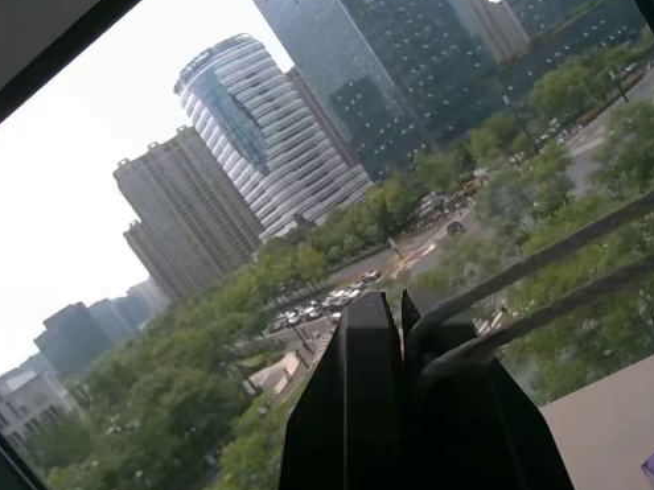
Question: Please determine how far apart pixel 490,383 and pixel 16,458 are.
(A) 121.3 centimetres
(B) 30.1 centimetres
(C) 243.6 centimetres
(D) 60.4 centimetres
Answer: A

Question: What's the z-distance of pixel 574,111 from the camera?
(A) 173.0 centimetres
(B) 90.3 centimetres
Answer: B

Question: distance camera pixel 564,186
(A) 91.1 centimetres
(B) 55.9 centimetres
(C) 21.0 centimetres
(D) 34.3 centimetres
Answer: A

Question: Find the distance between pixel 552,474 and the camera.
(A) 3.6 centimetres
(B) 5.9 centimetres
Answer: B

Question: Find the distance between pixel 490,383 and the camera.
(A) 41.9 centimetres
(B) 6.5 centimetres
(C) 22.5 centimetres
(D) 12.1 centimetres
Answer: B

